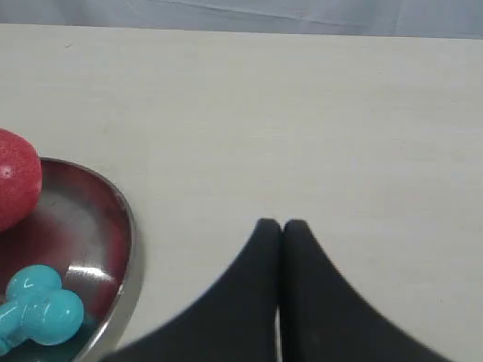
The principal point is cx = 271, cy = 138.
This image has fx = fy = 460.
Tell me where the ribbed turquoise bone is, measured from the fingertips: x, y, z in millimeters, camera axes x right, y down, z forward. (-143, 72, 152)
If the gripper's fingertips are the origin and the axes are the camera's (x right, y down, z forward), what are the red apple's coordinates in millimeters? (-189, -4, 204)
